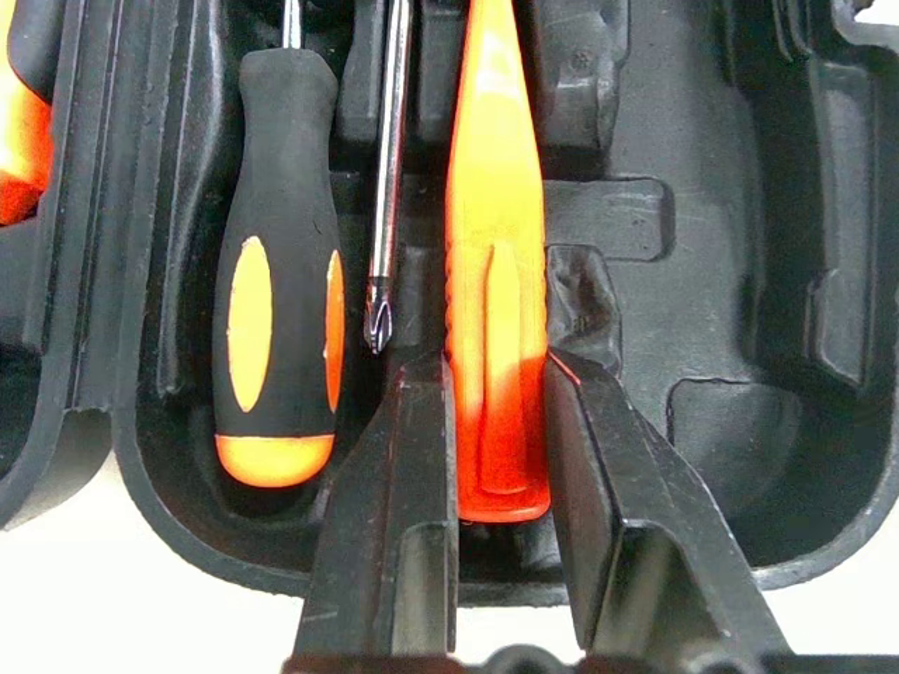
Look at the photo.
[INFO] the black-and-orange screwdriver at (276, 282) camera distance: 9.6 centimeters
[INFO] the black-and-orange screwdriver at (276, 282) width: 2.1 centimeters
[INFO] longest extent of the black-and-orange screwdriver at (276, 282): 7.9 centimeters
